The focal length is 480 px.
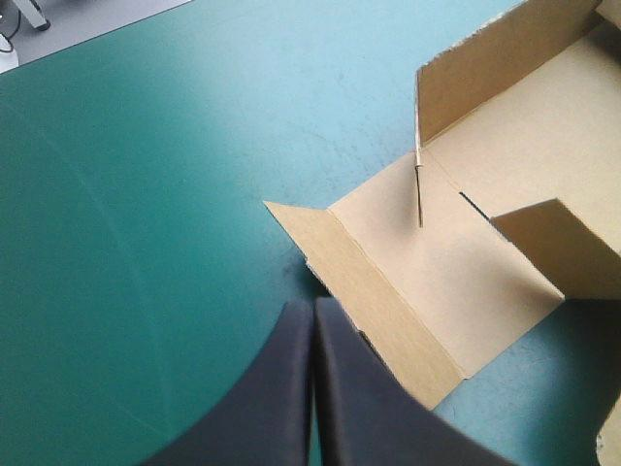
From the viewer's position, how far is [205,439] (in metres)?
0.064

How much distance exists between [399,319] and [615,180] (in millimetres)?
225

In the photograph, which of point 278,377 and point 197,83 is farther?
point 197,83

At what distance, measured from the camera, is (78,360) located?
1.232 ft

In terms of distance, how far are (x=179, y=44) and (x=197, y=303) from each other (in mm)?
291

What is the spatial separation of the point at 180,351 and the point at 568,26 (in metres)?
0.422

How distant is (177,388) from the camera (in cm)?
36.1

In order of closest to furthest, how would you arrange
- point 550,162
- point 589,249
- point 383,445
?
1. point 383,445
2. point 589,249
3. point 550,162

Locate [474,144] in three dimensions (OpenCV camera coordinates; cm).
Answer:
(15.0, -5.7, 42.7)

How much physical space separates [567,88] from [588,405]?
0.885 feet

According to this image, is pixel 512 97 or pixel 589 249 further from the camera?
pixel 512 97

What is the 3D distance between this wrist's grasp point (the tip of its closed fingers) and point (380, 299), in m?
0.236

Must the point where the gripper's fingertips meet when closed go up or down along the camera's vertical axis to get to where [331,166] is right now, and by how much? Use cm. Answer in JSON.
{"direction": "up", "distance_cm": 7.0}

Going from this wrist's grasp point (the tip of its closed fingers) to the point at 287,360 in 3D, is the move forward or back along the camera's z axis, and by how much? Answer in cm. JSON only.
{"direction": "back", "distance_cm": 3.3}

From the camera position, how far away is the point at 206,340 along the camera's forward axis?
0.375 metres

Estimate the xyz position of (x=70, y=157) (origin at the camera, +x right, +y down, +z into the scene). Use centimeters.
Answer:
(-22.5, -4.9, 46.4)

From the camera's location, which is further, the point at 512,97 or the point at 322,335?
the point at 512,97

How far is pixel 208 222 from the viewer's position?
421 millimetres

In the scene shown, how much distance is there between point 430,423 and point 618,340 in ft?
1.186

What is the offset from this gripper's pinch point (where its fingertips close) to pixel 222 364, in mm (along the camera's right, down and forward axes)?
(-65, 87, 246)

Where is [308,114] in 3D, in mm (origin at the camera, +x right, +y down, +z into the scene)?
(2, -92, 465)

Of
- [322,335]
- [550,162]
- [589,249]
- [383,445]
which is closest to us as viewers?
[383,445]

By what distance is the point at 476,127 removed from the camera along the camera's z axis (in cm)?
43.3

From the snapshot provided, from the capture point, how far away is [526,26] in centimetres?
37.1

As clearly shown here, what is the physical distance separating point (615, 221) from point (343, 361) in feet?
1.273

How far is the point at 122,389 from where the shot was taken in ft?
1.191

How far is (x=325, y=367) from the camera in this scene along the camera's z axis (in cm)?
8.7
